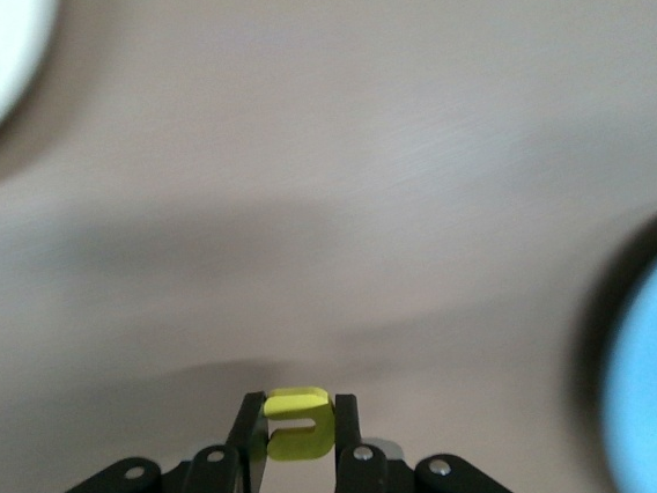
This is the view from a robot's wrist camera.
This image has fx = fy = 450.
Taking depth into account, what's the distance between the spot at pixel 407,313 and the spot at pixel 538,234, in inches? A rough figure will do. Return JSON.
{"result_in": 3}

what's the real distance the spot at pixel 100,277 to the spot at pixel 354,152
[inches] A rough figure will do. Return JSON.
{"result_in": 5}

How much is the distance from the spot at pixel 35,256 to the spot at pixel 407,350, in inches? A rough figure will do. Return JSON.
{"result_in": 7}

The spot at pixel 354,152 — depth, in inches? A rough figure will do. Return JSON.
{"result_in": 8}

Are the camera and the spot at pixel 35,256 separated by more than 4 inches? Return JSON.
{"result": true}

